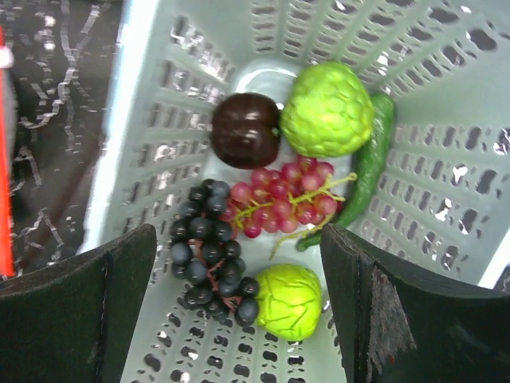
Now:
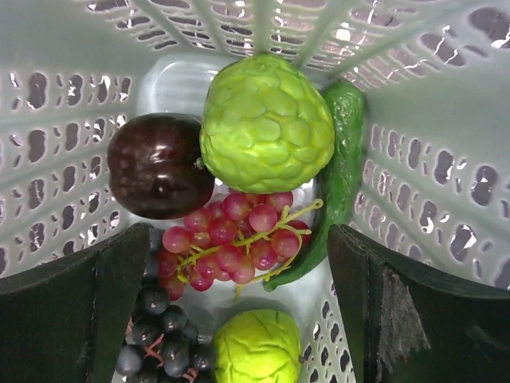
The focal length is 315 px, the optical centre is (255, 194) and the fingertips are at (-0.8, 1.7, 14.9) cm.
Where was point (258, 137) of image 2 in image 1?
[329, 108]
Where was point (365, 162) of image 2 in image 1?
[390, 150]
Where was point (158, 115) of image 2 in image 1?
[253, 93]
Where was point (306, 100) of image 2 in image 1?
[361, 92]
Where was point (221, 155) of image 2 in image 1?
[301, 119]
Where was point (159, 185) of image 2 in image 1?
[247, 138]
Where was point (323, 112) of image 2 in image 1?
[370, 103]
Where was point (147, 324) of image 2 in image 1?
[215, 246]
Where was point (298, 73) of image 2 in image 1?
[356, 76]
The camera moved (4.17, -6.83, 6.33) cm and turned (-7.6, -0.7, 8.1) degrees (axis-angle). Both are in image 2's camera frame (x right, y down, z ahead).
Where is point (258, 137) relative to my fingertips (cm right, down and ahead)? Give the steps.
Match in image 1: (329, 108)
Lens distortion: small
Corrected for the turn = (329, 108) rotated by (7.6, 0.7, -8.1) degrees = (320, 50)
Shift in y = 50 - 137 = -87 px
Pixels from centre = 50 - 194 = -144 px
Depth = (focal length * move down - pixels from centre * move ahead) / shift = (315 * (-6.83) - (-144) * 6.33) / (-87) = (-2151.45 - (-911.52)) / (-87) = -1239.93 / (-87) = 14.3 cm
Right of the camera = (x - centre x) * depth / focal length = (258 - 255) * 14.3 / 315 = 0.1 cm
Down from the camera = (y - centre y) * depth / focal length = (137 - 194) * 14.3 / 315 = -2.6 cm
From the fingertips = (right, down, depth) - fingertips = (0.1, -2.6, 14.3) - (-0.8, 1.7, 14.9) = (0.9, -4.3, -0.6) cm
Would the fingertips close on that exact spot? no
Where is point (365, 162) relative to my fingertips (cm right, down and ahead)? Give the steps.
Match in image 1: (390, 150)
Lens distortion: small
Corrected for the turn = (390, 150) rotated by (7.6, 0.7, -8.1) degrees = (388, 86)
Shift in y = 86 - 162 = -76 px
Pixels from centre = 86 - 194 = -108 px
Depth = (focal length * move down - pixels from centre * move ahead) / shift = (315 * (-6.83) - (-108) * 6.33) / (-76) = (-2151.45 - (-683.64)) / (-76) = -1467.81 / (-76) = 19.3 cm
Right of the camera = (x - centre x) * depth / focal length = (365 - 255) * 19.3 / 315 = 6.7 cm
Down from the camera = (y - centre y) * depth / focal length = (162 - 194) * 19.3 / 315 = -2.0 cm
From the fingertips = (right, down, depth) - fingertips = (6.7, -2.0, 19.3) - (-0.8, 1.7, 14.9) = (7.5, -3.7, 4.4) cm
Would the fingertips close on that exact spot? no
